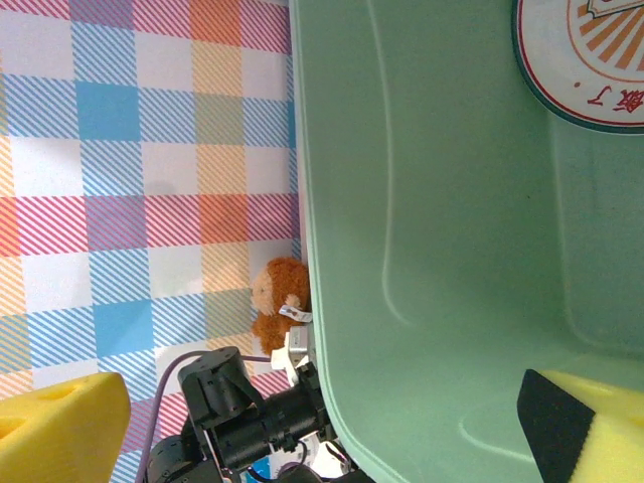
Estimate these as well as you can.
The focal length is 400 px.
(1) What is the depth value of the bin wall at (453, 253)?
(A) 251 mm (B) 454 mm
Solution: A
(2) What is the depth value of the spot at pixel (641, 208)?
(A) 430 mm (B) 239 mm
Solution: B
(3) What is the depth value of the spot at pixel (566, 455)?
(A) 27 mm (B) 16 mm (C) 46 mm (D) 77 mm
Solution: D
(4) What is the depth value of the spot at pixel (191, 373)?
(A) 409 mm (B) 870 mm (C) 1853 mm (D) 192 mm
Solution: A
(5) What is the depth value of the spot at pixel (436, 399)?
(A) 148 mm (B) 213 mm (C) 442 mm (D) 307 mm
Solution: B
